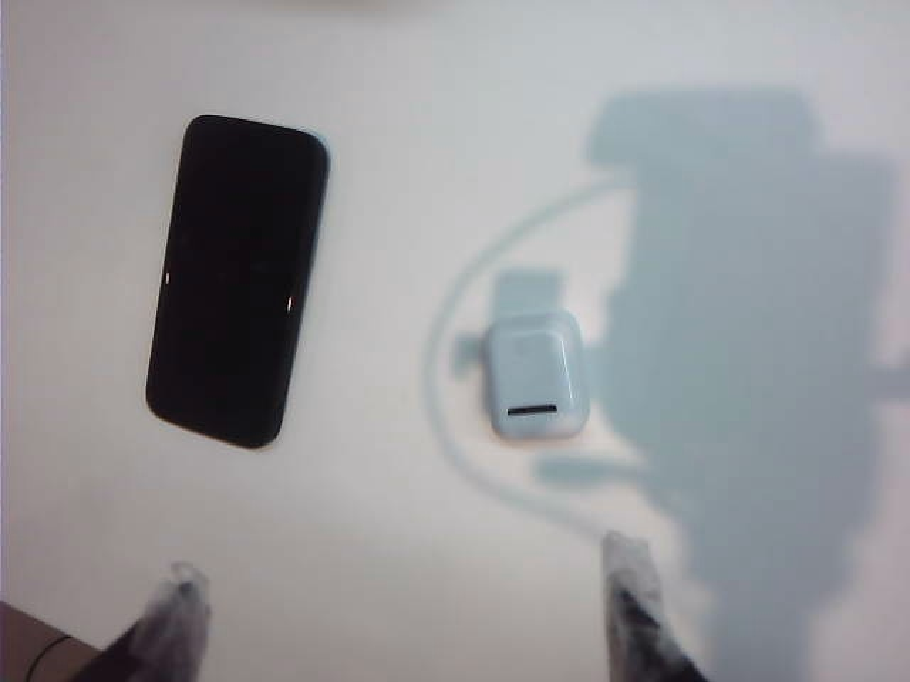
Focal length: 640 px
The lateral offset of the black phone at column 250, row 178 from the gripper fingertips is 10.5 cm to the left.
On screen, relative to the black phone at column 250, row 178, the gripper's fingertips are lower.
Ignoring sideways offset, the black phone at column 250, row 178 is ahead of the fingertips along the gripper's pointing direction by 26.2 cm.
